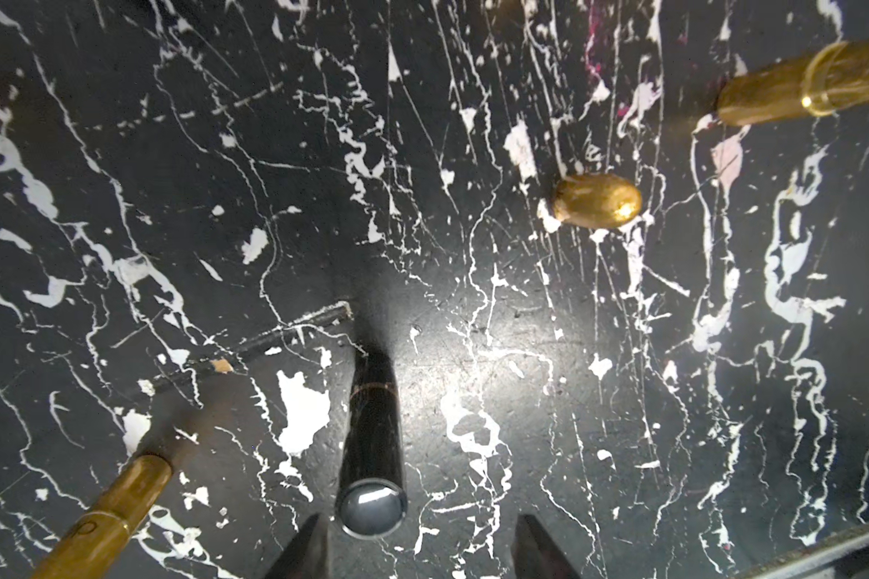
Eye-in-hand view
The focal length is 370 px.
Does the closed gold lipstick near (79,553) lie on the left-hand or right-hand side of the gripper? -> left
Along the approach direction, how far must the gripper still advance to reach the closed gold lipstick near (79,553)? Report lengths in cm. -> about 2.0 cm
I'd like to know the vertical offset, gripper frame, from my fingers' line to the closed gold lipstick near (79,553). Report lengths in cm. -> 3.8 cm down
